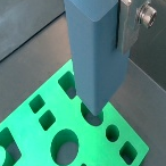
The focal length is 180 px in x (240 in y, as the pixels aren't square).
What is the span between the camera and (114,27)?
0.120 m

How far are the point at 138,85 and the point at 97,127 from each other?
0.156 metres

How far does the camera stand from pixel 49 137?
1.161 feet

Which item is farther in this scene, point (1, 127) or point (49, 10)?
point (49, 10)

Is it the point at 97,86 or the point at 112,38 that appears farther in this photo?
the point at 97,86

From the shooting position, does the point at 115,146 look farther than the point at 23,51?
No

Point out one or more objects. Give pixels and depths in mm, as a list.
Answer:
- board (110, 122): 355 mm
- bar (93, 42): 116 mm

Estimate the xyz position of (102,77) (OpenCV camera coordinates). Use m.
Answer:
(0.017, -0.003, 0.152)

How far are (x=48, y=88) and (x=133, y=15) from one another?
0.315 metres

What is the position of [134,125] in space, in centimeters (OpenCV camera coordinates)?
(11.7, 7.2, 40.0)

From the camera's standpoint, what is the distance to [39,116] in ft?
1.229

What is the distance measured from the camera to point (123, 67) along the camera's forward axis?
0.175m

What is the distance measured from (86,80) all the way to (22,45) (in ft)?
1.409

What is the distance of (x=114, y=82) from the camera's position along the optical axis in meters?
0.178

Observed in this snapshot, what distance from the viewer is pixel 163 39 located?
15.16 inches

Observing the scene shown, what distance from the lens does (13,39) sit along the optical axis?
1.708ft

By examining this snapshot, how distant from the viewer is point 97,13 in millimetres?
105

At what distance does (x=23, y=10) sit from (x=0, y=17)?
63 millimetres
